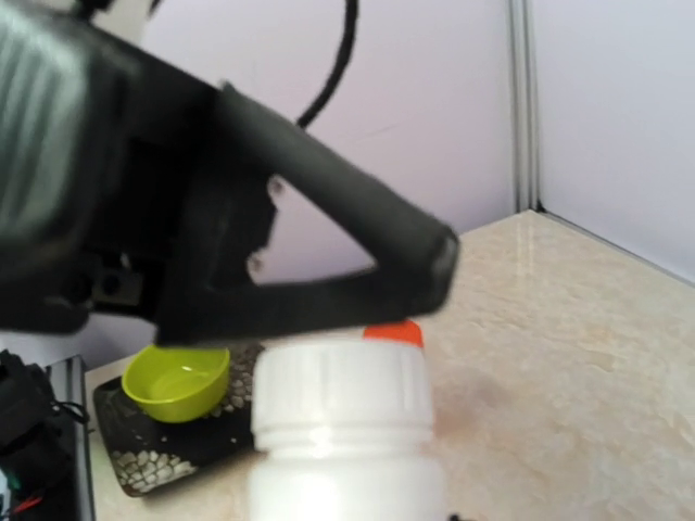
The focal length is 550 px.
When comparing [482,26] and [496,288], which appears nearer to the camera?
[496,288]

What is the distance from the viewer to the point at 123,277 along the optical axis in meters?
0.136

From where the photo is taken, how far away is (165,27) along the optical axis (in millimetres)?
596

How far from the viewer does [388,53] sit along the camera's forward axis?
2.388ft

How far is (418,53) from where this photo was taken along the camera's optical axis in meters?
0.748

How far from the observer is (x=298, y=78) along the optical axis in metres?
0.687

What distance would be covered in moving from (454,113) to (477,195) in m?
0.148

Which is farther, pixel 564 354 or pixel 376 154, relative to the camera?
pixel 376 154

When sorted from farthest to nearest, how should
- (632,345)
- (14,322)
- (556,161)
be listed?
(556,161) > (632,345) > (14,322)

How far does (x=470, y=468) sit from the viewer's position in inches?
17.76

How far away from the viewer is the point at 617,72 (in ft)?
2.196

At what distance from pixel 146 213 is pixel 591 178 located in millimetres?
785

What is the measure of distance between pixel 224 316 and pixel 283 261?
648 millimetres

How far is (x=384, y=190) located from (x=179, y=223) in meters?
0.061

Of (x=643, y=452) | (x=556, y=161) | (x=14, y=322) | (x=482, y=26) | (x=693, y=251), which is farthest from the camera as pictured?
(x=556, y=161)

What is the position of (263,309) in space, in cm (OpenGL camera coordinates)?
(-1.7, -1.0, -11.7)

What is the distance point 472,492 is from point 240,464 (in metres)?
0.212

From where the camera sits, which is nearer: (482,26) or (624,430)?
(624,430)

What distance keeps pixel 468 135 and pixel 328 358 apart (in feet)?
2.658

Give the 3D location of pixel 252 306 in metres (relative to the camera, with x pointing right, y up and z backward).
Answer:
(-0.019, -0.010, -0.119)

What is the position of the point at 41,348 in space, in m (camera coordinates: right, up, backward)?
(-0.396, -0.117, -0.673)

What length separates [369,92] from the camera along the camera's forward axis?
0.738 meters

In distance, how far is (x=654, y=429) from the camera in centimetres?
44.5
